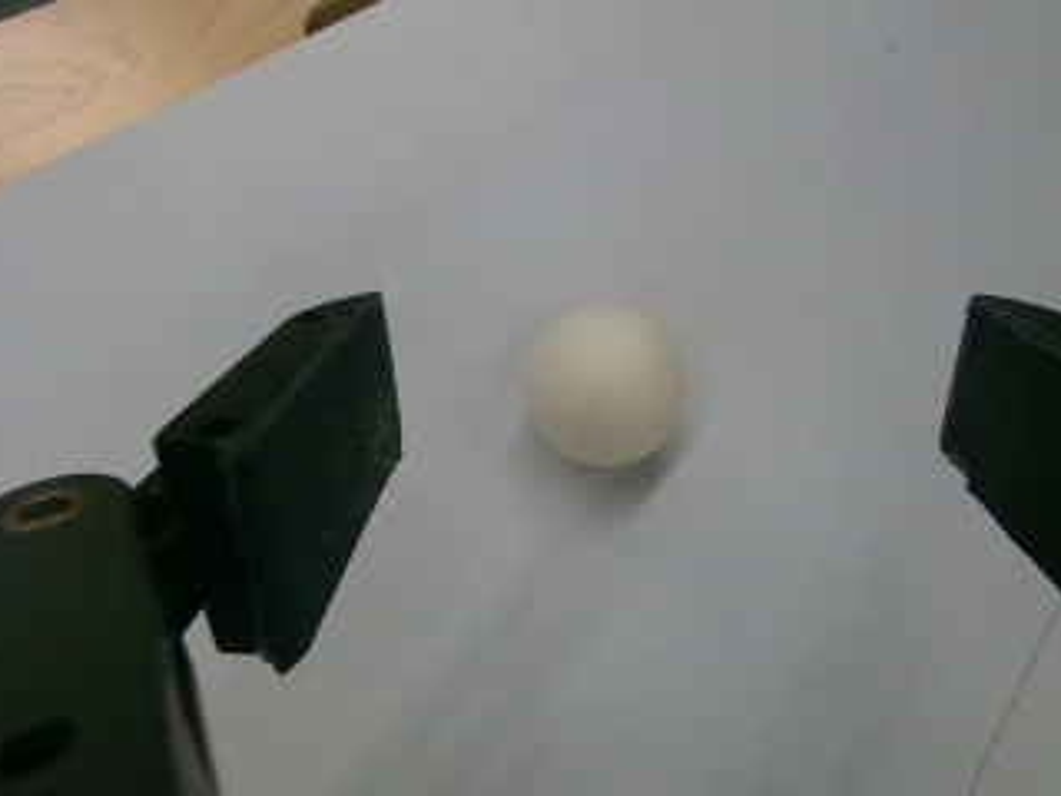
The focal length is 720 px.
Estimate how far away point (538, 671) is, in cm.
16.3
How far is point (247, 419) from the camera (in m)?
0.071
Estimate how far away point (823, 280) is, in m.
0.232
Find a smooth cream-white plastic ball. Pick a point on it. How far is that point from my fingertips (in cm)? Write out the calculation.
Where the fingertips would meet: pixel (657, 366), depth ~ 10.8 cm
Smooth cream-white plastic ball: pixel (605, 379), depth ~ 16.1 cm
Forward = object depth - fingertip depth = 16.1 - 10.8 = 5.3 cm
Right of the fingertips ~ -0.9 cm
Down from the fingertips ~ 0.1 cm
Distance = sqrt(forward**2 + right**2 + down**2) = sqrt(5.3**2 + (-0.9)**2 + 0.1**2) = 5.4 cm
